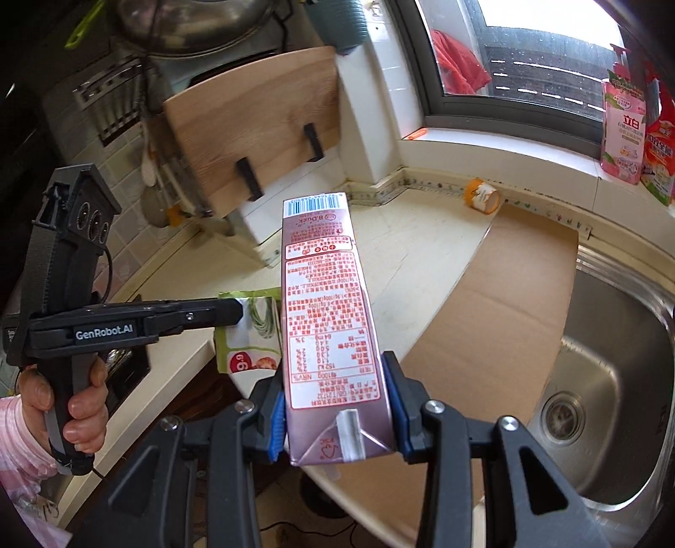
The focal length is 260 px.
Pushing the wooden cutting board at (257,139) to the pink strawberry milk carton at (325,304) moves it, in depth from the camera, closer
Toward the pink strawberry milk carton at (325,304), the wooden cutting board at (257,139) must move in the image in this vertical direction: down.
